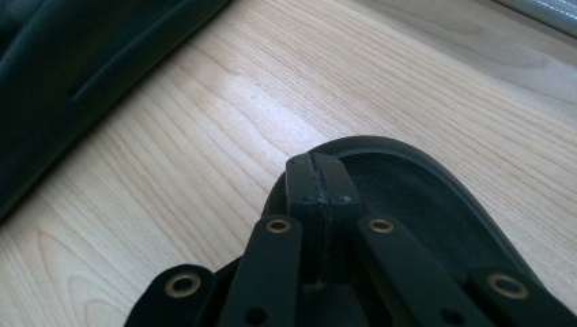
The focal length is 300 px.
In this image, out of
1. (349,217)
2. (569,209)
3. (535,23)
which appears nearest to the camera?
(349,217)

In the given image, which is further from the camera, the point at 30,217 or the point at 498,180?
the point at 30,217

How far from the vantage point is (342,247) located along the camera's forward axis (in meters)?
0.080

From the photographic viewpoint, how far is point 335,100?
0.149 meters

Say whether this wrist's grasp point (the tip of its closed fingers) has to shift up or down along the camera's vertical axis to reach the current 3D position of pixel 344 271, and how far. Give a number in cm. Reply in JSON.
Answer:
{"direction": "down", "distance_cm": 2.3}

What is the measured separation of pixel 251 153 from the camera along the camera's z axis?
146mm

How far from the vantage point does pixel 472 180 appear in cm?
12.8

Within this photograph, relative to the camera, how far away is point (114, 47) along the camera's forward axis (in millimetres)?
141

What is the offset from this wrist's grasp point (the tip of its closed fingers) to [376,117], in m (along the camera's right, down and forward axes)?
(0.034, -0.028, 0.031)

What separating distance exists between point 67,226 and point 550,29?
25.9cm

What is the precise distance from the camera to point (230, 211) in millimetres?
138

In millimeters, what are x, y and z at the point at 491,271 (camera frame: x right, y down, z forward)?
(40, 21, 58)

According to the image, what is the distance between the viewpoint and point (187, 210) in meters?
0.141

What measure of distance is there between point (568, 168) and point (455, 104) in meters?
0.052

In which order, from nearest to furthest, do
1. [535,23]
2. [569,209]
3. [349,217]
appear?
[349,217]
[569,209]
[535,23]

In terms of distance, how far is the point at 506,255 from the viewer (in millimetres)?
93

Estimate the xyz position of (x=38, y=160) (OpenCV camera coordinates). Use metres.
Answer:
(-0.120, -0.001, 0.141)

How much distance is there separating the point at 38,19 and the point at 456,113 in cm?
18.1

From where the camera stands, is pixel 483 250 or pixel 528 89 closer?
pixel 483 250

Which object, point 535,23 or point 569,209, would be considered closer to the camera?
point 569,209

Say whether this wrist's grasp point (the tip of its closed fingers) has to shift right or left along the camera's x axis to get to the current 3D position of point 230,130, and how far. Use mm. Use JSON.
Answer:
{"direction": "left", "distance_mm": 38}

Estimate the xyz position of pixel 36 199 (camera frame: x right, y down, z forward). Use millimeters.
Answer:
(-132, 19, 154)

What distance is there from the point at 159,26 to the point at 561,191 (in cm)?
19.9

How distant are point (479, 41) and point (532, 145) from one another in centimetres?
5.8

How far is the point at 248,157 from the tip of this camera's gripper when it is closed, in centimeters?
4.4

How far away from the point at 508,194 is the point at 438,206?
0.170ft

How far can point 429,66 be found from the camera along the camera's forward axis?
148mm
